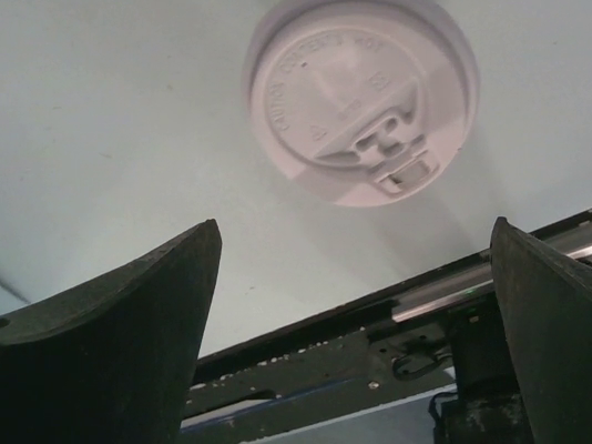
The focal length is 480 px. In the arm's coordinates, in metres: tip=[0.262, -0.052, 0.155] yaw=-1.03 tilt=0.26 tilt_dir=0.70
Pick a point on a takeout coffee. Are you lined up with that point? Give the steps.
Takeout coffee: at (361, 89)
Where the gripper would land: (359, 154)
Offset right in the picture ≈ 0.000 m
Offset up in the picture ≈ 0.028 m
Picture right, in the arm's axes = (cos(yaw), sin(yaw)) = (cos(-1.03), sin(-1.03)) = (0.515, -0.857)
Picture up, in the arm's axes = (-sin(yaw), cos(yaw)) = (0.857, 0.515)
Move = offset right · picture right + offset up · picture up = 0.000 · (0.515, -0.857) + 0.028 · (0.857, 0.515) = (0.024, 0.014) m
Goal = tip + move = (0.262, -0.052) + (0.024, 0.014) = (0.286, -0.038) m
Length of the move = √(0.024² + 0.014²) = 0.028 m
Lined up (within 0.02 m)? 0.028 ≥ 0.02, so no
